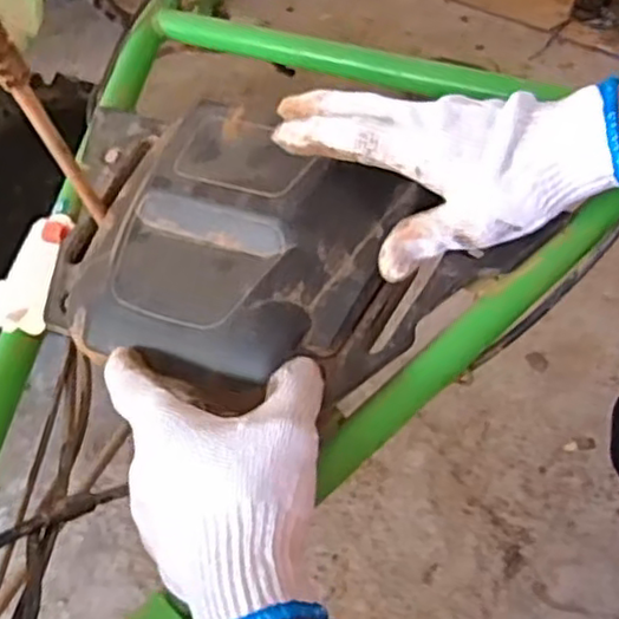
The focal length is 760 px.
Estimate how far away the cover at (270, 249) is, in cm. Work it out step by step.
Edge pixels: (113, 204), (389, 318)
Actual span ≈ 18.5 cm
Span in the image = sqrt((389 - 113)^2 + (318 - 204)^2) = 299 px
Distance from the camera = focal length * actual span / span in the image = 760 * 18.5 / 299 = 47.0 cm
